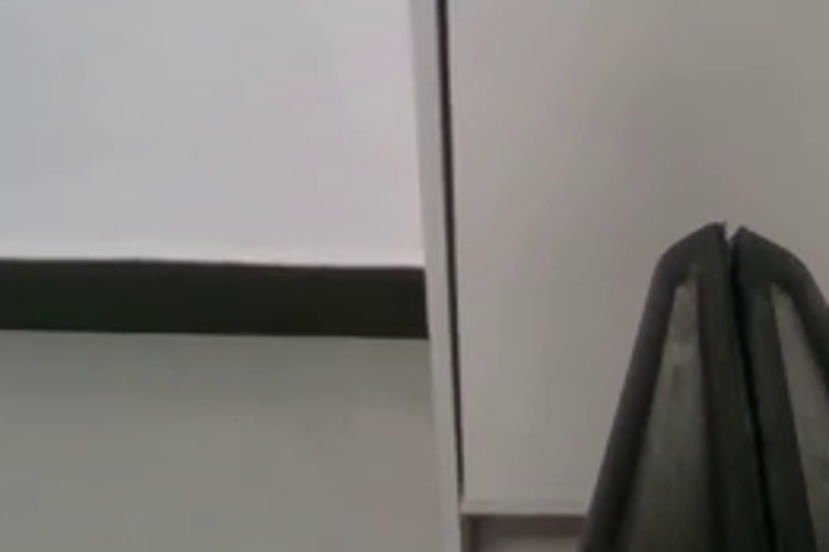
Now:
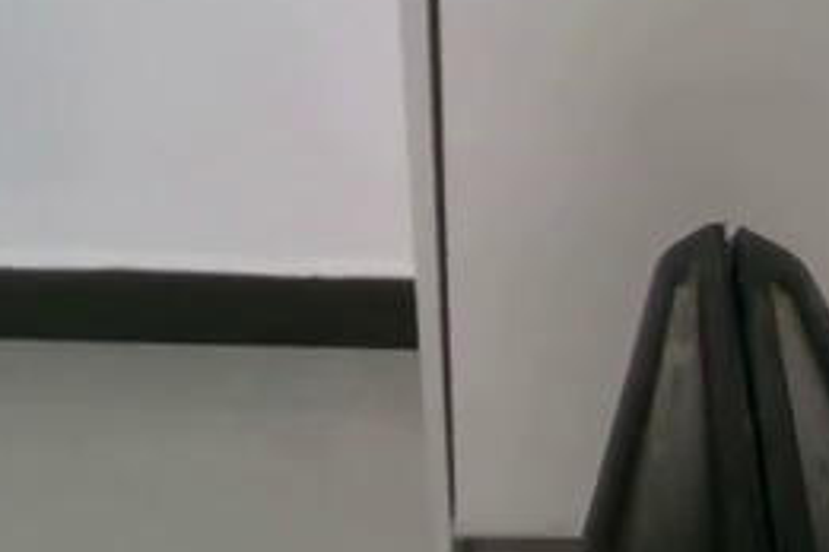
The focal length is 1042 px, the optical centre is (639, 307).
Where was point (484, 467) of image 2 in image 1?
[492, 446]
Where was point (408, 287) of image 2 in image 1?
[417, 275]
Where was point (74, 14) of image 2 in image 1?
[84, 9]
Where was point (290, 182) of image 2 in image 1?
[297, 173]
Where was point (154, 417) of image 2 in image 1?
[165, 406]
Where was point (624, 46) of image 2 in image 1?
[623, 30]
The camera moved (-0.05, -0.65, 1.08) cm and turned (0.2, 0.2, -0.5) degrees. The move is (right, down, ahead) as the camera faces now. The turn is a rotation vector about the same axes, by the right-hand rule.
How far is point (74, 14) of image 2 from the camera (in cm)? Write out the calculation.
Same point in image 1: (84, 9)
Lens distortion: small
Corrected for the turn = (84, 9) rotated by (-0.2, -0.2, 0.5) degrees = (82, 8)
Parallax in x = 82 - 74 = 8 px, too small to triangulate
Depth ≈ 59.9 cm
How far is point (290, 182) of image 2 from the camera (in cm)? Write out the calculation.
Same point in image 1: (297, 173)
Lens distortion: small
Corrected for the turn = (297, 173) rotated by (-0.2, -0.2, 0.5) degrees = (294, 174)
Parallax in y = 174 - 182 = -8 px, too small to triangulate
Depth ≈ 68.7 cm
